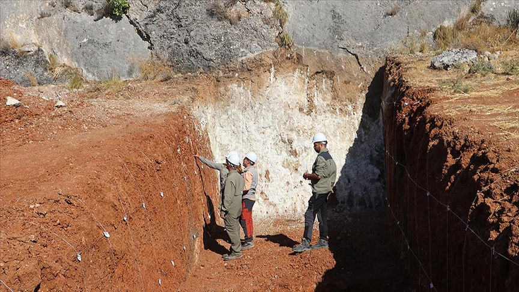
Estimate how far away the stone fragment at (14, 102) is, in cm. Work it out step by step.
Endpoints: (5, 102), (23, 104)
Real span ≈ 31.5 cm
Span in pixels = √((23 - 5)² + (104 - 102)²) = 18 px
Focal length ≈ 520 px
Depth = focal length × real span / span in pixels = 520 × 31.5 / 18 = 910.0 cm
